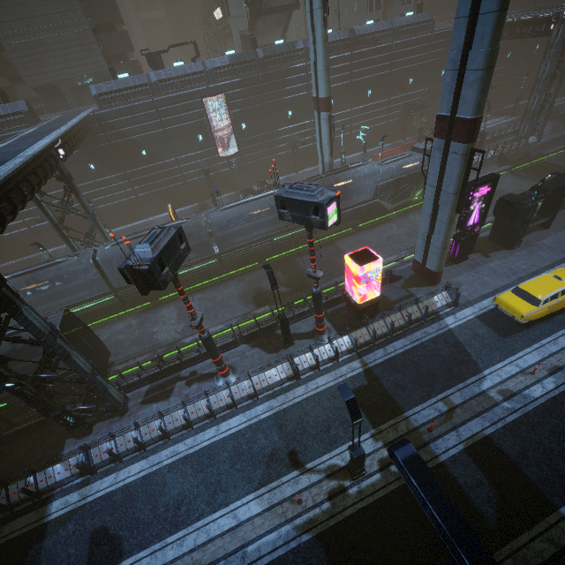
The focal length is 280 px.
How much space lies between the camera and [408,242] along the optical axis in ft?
83.0

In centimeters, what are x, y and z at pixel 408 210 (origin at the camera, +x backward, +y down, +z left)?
(-2931, -747, -1305)

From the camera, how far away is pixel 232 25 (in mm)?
43719

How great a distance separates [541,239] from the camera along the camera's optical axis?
69.1ft

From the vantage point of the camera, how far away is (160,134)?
3173cm

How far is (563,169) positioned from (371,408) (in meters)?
35.9

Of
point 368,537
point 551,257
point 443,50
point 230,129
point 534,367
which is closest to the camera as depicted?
point 368,537

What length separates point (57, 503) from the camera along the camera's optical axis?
1295cm

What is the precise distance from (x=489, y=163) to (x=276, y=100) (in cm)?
2603

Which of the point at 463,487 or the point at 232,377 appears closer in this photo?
the point at 463,487

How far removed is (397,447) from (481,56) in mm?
15169

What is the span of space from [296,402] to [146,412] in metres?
8.34

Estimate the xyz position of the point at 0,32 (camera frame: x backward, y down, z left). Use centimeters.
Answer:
(-3059, -2710, 3055)

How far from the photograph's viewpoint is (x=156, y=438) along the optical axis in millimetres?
14297

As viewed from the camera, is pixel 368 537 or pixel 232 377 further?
pixel 232 377

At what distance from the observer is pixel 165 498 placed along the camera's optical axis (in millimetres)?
12398

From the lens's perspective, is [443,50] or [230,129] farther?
[443,50]

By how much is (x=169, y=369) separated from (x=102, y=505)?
6559 millimetres

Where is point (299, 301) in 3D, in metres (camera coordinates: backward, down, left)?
(-21.55, 1.45, -1.31)

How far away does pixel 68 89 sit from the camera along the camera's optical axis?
34969 mm

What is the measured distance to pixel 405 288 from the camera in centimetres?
1958

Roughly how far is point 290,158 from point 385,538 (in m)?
39.1

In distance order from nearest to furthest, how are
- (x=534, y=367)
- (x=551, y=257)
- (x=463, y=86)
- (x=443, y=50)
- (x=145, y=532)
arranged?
(x=145, y=532)
(x=463, y=86)
(x=534, y=367)
(x=551, y=257)
(x=443, y=50)
